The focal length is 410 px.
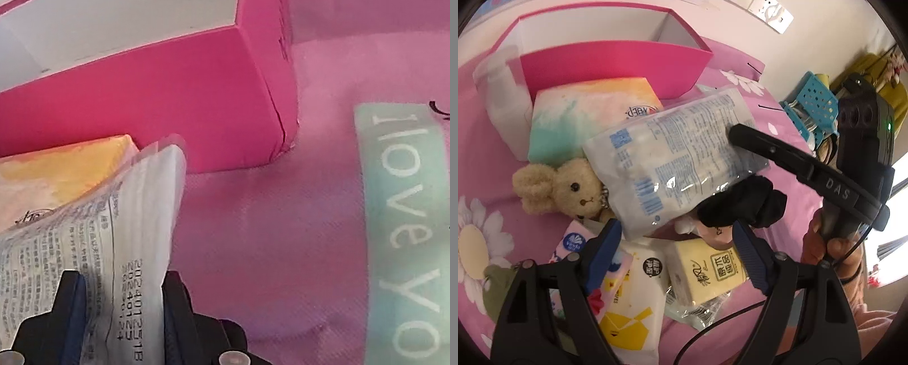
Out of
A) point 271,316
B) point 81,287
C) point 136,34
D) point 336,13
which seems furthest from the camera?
point 136,34

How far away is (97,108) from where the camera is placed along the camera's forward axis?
211mm

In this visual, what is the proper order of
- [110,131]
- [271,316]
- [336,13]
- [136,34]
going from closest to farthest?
1. [271,316]
2. [110,131]
3. [336,13]
4. [136,34]

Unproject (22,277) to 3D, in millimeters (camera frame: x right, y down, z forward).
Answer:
(-76, 37, 140)

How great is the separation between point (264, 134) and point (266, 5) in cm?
7.3

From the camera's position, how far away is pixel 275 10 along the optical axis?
0.240 m

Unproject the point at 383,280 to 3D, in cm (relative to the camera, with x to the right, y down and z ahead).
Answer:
(6.8, 4.0, 16.0)

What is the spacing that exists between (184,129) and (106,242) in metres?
0.100

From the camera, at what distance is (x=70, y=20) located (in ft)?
1.176

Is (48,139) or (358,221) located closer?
(358,221)

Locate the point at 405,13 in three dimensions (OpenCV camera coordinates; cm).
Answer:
(14.7, -12.6, 27.9)

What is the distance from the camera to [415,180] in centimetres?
19.0

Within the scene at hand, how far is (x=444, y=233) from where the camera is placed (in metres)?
0.166

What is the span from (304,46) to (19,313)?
261 millimetres

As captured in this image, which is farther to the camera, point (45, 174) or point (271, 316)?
point (45, 174)

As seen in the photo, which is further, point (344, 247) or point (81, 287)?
point (344, 247)

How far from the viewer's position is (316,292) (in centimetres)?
17.1

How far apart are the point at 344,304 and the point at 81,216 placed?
11.2 centimetres

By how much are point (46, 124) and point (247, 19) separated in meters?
0.133

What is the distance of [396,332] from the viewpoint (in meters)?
0.149

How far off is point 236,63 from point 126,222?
0.091 m

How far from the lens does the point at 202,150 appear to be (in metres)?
0.230

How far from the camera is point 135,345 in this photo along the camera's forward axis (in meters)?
0.113
